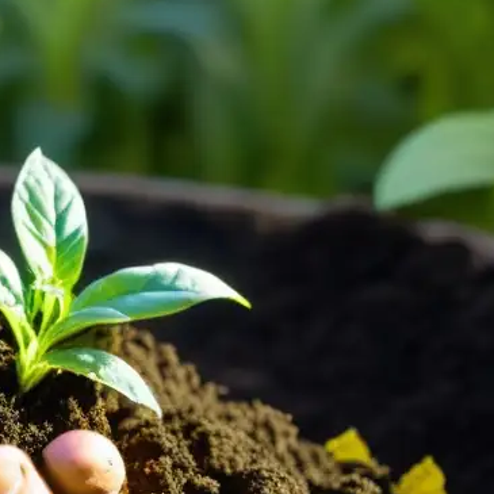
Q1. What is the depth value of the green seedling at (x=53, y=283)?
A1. Roughly 61.6 cm.

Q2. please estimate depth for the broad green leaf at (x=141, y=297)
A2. That's 59.9 cm.

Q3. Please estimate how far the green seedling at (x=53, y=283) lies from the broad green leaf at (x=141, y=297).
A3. I get 2.7 cm.

